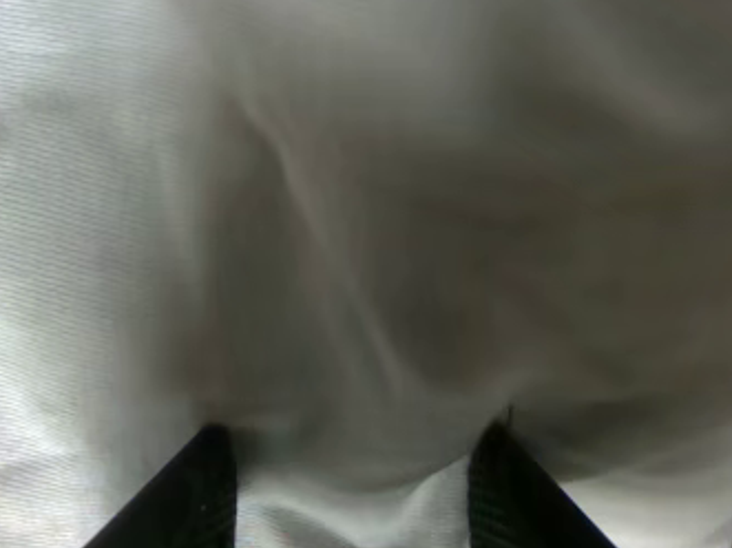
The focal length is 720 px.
How much should the claw move across and up or down to aim at the white fabric at (332, 135)? Roughly is fine. Answer: In its own frame, the gripper should go toward the white fabric at (332, 135) by 0 cm left and 4 cm up.
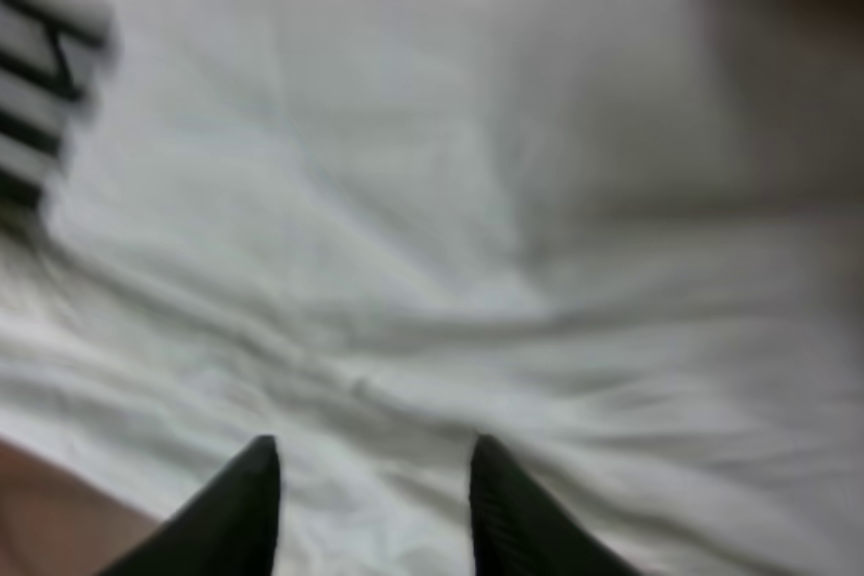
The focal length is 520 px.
How much should the claw move across and up or down to aim at the white fabric at (439, 218)? Roughly is fine. Answer: In its own frame, the gripper should go toward the white fabric at (439, 218) by 3 cm right and 0 cm up.
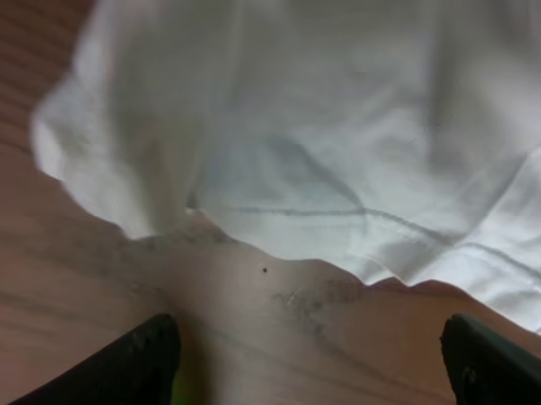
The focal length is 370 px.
How much should the claw move across and up or down to aim at the white cloth at (416, 141)? Roughly is fine. Answer: In its own frame, the gripper should go toward the white cloth at (416, 141) by 4 cm right and 3 cm up.
